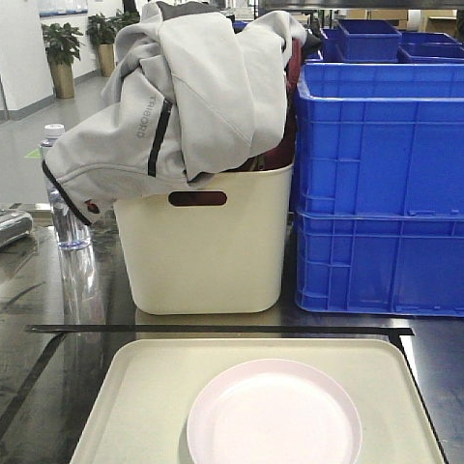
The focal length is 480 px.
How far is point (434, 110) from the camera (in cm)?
59.5
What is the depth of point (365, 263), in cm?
68.6
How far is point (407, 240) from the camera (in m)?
0.665
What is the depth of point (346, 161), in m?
0.619
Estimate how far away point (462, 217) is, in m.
0.648
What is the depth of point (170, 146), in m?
0.503
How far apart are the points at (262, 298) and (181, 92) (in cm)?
33.1
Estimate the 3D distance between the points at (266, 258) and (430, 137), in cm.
27.2
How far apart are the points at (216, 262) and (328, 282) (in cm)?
16.8
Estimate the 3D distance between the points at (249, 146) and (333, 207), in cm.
16.6
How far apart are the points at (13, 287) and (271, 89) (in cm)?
55.7
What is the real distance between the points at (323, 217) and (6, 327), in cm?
49.1
